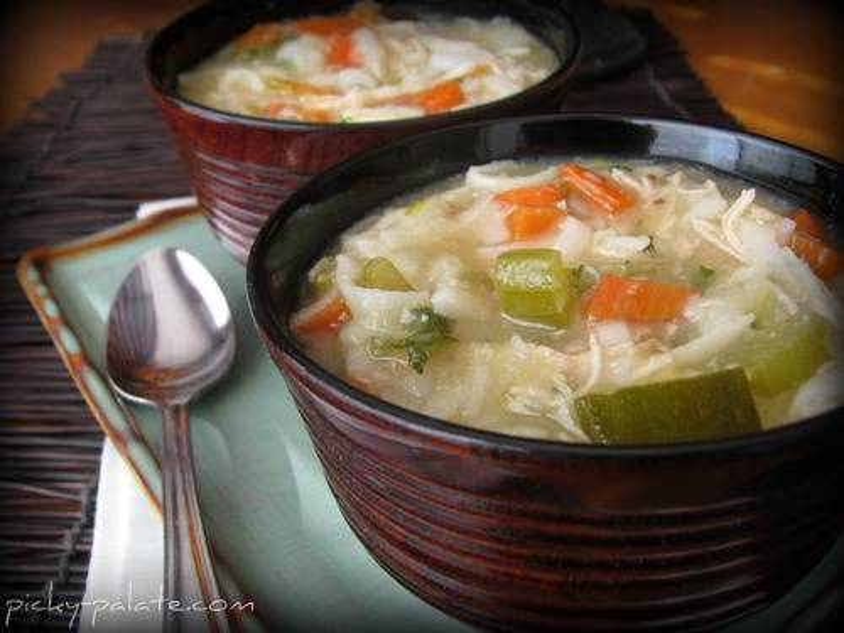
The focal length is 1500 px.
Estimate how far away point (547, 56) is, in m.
0.49
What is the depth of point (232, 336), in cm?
39.4
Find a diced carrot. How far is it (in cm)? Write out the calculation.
Position in the image: (637, 299)
Opposite edges: (586, 302), (694, 292)
Apparent size = sqrt((694 - 586)^2 + (302 - 292)^2) = 108 px
Physical size ≈ 2.3 cm
Depth = focal length * physical size / apparent size = 1500 * 2.3 / 108 = 31.9 cm
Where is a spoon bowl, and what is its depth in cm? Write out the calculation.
Position in the image: (169, 330)
Opposite edges: (159, 402), (179, 250)
Apparent size = sqrt((179 - 159)^2 + (402 - 250)^2) = 153 px
Physical size ≈ 4.1 cm
Depth = focal length * physical size / apparent size = 1500 * 4.1 / 153 = 40.2 cm
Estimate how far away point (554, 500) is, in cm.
27.2
